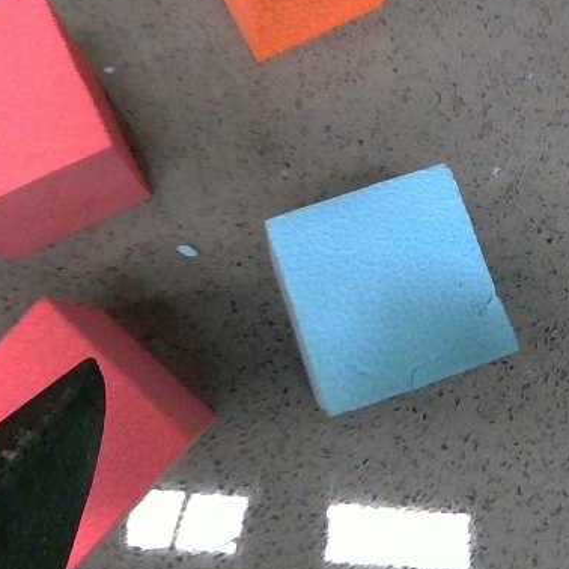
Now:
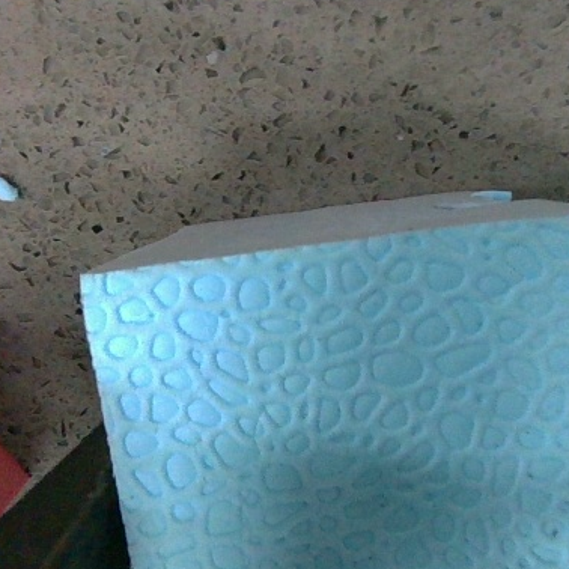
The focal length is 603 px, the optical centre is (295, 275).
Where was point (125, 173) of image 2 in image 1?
[250, 233]
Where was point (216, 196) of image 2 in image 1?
hidden
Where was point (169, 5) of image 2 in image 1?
[261, 152]
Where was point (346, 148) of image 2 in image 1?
hidden
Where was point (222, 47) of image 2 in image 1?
[290, 166]
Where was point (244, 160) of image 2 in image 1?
hidden
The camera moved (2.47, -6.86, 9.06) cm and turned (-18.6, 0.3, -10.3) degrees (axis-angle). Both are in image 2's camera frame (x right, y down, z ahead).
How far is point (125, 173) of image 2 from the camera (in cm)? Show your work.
Same point in image 1: (250, 233)
Lens distortion: small
Without the rotation = (250, 233) rotated by (18.6, -0.3, 10.3) degrees = (271, 17)
Parallax in y = 17 - 173 = -156 px
Pixels from centre = 17 - 275 = -258 px
Depth = (focal length * move down - pixels from centre * move ahead) / parallax = (603 * (-6.86) - (-258) * 9.06) / (-156) = (-4136.58 - (-2337.48)) / (-156) = -1799.1 / (-156) = 11.5 cm
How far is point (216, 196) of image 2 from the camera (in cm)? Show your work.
Same point in image 1: hidden, so can't triangulate
Estimated depth: about 11.7 cm
